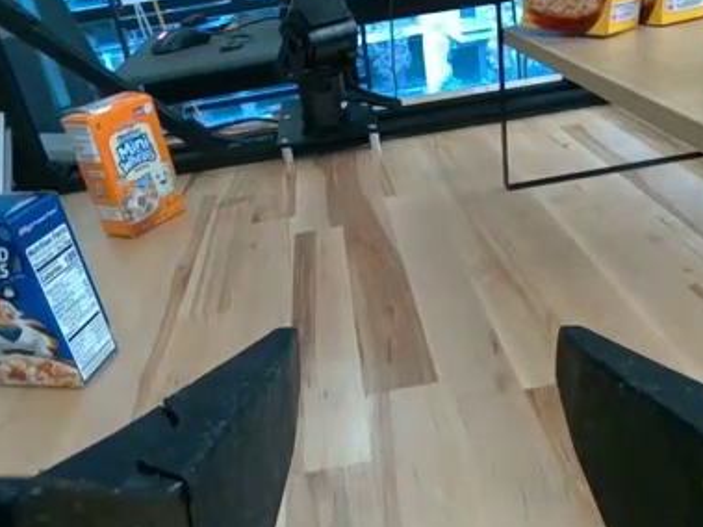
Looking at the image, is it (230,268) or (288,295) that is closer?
(288,295)

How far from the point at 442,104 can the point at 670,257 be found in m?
0.426

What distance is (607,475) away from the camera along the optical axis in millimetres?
86

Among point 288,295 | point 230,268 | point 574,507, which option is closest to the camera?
point 574,507

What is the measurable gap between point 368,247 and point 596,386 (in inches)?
16.67

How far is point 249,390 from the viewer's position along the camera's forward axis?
80 millimetres

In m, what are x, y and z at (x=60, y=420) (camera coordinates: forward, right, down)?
(0.377, -0.177, 0.095)

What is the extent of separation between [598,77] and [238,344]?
0.927ft

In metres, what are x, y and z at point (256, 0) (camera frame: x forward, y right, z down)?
(3.389, -0.532, -1.488)

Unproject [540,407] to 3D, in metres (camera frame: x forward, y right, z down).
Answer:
(0.321, 0.102, 0.077)

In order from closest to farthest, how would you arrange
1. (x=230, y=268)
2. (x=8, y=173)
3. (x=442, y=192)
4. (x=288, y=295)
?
(x=288, y=295) < (x=230, y=268) < (x=442, y=192) < (x=8, y=173)

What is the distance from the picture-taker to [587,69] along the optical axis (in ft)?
1.136

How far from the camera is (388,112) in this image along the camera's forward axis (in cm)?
77.4

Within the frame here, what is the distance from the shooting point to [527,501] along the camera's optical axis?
272mm

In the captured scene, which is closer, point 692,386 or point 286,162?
point 692,386

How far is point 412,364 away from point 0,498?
0.341 meters

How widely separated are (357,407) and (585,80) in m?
0.233

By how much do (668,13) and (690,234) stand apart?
0.163 m

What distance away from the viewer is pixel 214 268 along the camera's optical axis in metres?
0.522

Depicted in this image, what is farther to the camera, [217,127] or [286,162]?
[217,127]

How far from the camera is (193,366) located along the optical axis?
1.326 feet

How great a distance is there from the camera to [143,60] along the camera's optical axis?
1.176m

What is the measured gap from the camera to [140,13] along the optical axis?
342.2 cm
